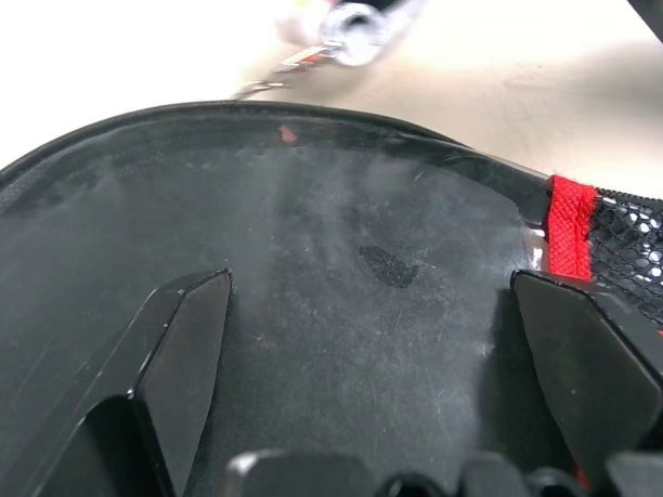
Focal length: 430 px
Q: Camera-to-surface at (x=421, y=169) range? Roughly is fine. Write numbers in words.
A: Thirteen centimetres.
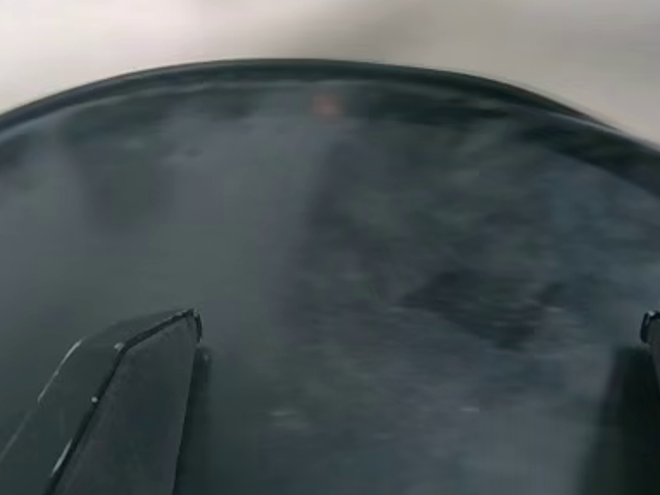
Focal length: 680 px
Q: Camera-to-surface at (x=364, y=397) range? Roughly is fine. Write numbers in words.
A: Ten centimetres.
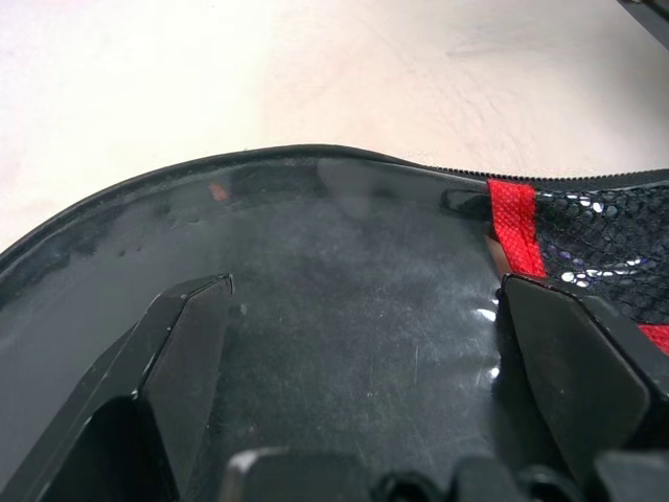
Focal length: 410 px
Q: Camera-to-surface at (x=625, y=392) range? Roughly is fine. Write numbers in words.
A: Six centimetres.
